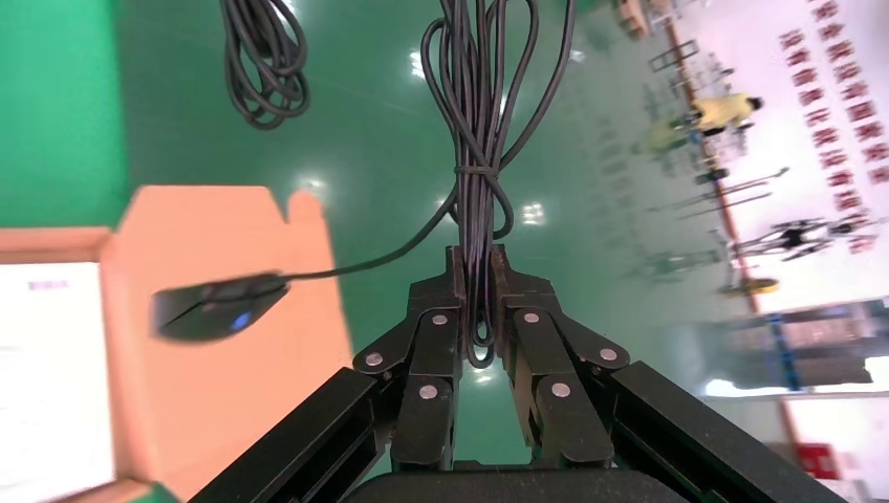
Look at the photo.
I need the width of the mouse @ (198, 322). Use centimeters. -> 5.9 cm
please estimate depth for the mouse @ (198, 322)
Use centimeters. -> 46.0 cm
